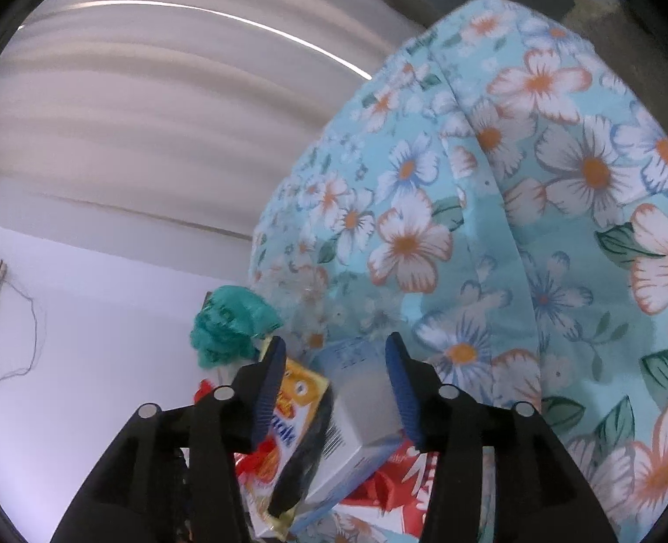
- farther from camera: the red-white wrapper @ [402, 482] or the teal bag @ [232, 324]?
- the teal bag
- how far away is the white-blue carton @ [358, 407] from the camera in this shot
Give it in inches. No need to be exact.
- 4 inches
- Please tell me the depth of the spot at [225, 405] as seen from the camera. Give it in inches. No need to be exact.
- 3 inches
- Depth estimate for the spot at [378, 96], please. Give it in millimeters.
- 239 millimeters
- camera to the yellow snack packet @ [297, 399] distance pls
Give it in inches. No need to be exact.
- 5 inches
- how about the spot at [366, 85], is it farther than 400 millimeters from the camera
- nope
